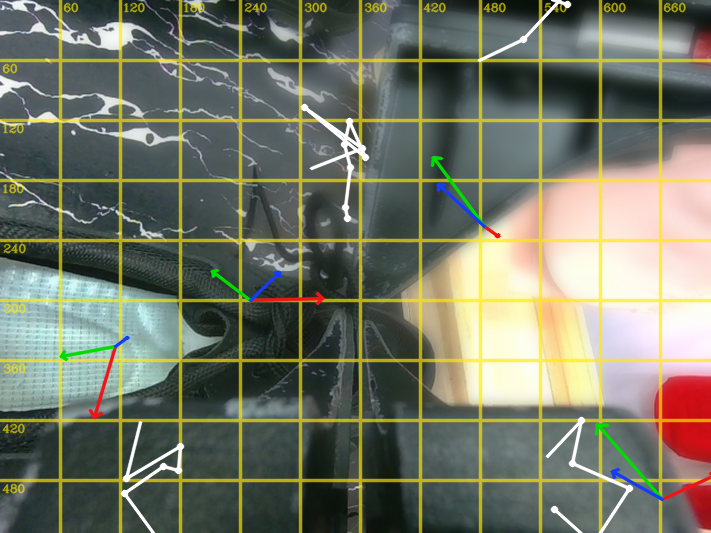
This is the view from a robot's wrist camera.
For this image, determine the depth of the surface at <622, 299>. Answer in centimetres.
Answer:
27.0
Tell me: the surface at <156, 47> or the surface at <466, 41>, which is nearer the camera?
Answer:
surface at <466, 41>
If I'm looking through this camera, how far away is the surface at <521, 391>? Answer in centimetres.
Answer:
42.6
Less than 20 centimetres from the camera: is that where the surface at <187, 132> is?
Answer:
No
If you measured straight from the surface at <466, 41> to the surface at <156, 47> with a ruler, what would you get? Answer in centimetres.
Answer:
22.6
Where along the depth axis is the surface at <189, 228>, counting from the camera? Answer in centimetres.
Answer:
24.9
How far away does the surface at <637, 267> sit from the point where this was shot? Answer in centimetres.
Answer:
25.3
